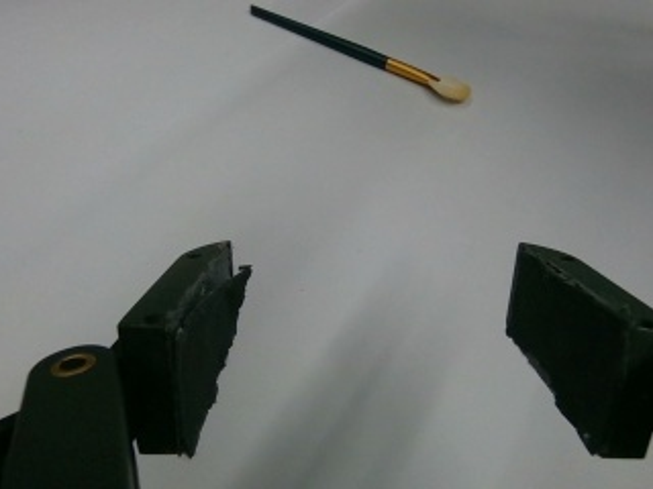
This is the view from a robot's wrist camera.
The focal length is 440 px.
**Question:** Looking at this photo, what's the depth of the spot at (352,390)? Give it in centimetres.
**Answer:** 17.3

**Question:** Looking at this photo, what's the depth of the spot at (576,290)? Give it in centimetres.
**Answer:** 7.8

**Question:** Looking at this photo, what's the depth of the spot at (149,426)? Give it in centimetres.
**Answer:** 7.1

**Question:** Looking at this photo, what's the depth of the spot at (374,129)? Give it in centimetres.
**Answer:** 25.5

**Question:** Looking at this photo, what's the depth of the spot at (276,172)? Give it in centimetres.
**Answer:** 23.2

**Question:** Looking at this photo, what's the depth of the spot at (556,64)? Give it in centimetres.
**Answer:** 30.4

